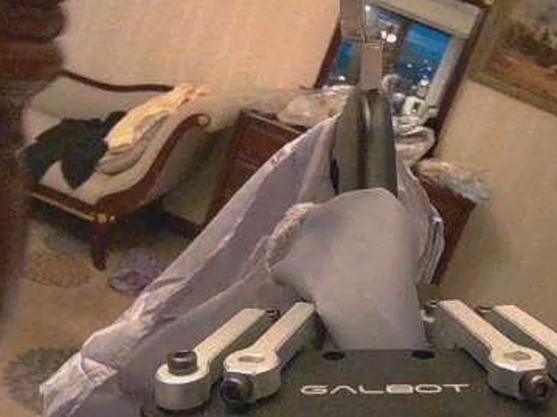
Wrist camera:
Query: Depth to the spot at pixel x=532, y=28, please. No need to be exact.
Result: Approximately 3.0m.
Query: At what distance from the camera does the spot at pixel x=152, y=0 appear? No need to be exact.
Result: Approximately 3.3m.
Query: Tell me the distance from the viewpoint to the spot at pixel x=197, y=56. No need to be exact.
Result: Approximately 3.4m.
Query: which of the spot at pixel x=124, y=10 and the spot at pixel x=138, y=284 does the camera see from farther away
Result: The spot at pixel x=124, y=10.
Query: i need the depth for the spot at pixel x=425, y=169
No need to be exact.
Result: Approximately 2.9m.
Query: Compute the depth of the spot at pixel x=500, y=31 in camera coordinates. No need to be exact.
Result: Approximately 3.0m.
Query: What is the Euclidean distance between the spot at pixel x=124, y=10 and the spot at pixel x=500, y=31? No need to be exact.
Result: Approximately 2.0m.
